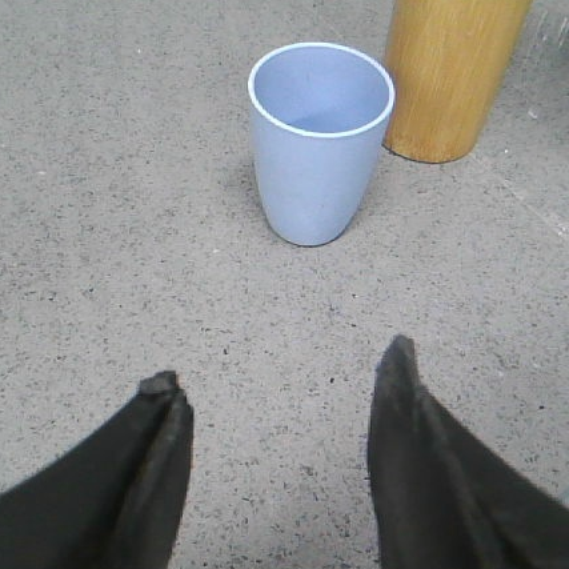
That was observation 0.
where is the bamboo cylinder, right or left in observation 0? right
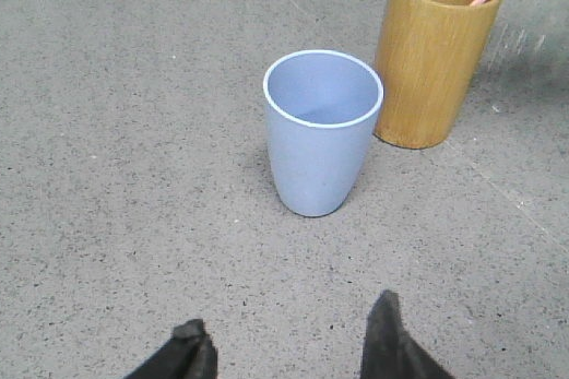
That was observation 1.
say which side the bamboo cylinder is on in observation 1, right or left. right
